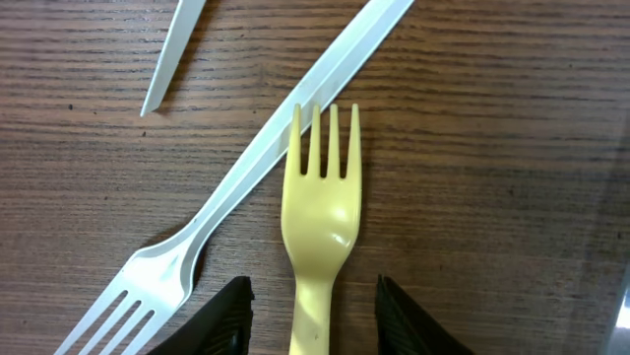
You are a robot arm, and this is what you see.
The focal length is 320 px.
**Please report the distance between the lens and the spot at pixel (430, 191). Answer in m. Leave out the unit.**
0.105

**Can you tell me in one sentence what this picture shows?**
A yellow fork and a white fork lie on a dark wooden surface, with two black gripper fingers at the bottom and part of another white item at the top.

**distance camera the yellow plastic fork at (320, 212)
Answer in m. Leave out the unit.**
0.098

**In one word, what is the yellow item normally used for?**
Eating

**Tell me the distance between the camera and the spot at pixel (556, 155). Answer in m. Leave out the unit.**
0.098

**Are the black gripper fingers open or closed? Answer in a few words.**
They are open

